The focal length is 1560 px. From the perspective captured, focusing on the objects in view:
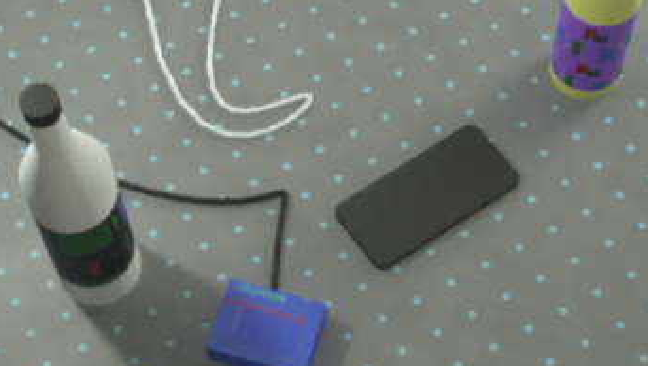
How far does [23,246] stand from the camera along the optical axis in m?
1.427

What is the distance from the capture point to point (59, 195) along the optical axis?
1.220 m

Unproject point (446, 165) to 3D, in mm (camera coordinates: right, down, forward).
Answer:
(112, -16, 1445)

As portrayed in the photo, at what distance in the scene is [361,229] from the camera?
55.81 inches

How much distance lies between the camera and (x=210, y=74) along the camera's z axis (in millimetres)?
1501

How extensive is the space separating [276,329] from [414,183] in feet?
0.639

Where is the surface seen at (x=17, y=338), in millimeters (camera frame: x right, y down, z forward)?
(-274, 140, 1384)

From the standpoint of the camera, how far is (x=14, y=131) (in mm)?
1476

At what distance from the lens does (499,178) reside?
1438 mm

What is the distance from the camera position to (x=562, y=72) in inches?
57.61

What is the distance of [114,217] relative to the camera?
128.7cm

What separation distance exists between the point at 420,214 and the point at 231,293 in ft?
0.619
